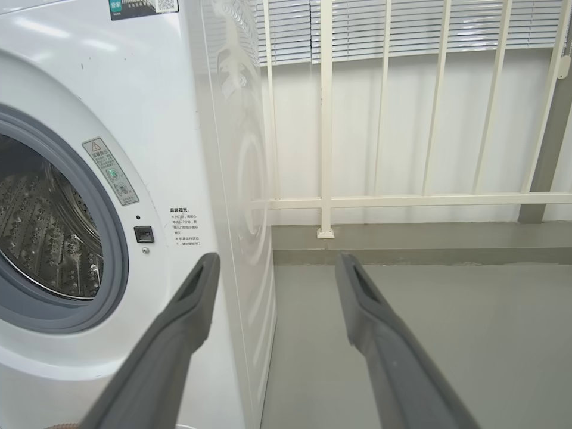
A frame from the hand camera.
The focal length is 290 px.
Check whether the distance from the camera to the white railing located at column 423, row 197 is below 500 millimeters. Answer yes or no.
no

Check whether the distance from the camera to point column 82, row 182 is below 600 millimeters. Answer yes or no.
yes

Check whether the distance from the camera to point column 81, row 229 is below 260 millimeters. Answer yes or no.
no

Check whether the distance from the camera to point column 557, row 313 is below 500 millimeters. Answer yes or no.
no

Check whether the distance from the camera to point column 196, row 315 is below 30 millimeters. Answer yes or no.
no

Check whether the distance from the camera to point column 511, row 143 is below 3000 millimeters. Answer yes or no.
yes

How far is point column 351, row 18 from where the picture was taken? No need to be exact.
around 958 millimeters

